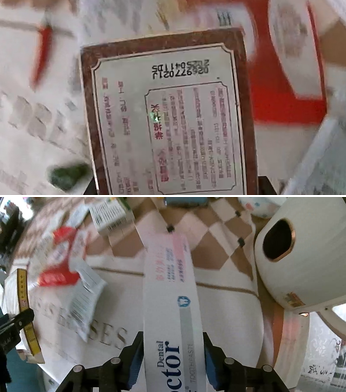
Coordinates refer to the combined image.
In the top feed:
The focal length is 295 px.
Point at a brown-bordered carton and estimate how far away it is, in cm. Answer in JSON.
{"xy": [177, 177], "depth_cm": 10.0}
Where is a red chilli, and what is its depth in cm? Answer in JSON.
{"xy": [42, 56], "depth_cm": 29.9}
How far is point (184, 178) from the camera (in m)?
0.100
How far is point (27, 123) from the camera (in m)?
0.284
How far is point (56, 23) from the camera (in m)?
0.308
